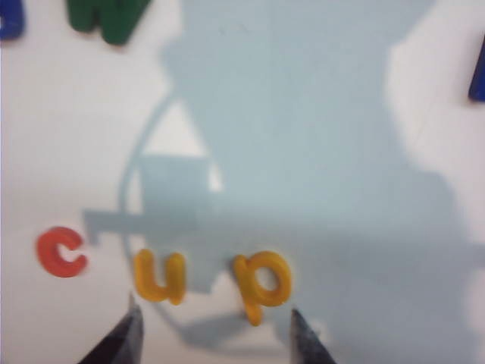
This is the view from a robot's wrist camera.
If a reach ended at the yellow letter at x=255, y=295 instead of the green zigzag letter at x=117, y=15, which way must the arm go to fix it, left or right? left
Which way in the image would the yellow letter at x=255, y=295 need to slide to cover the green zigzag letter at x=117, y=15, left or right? left
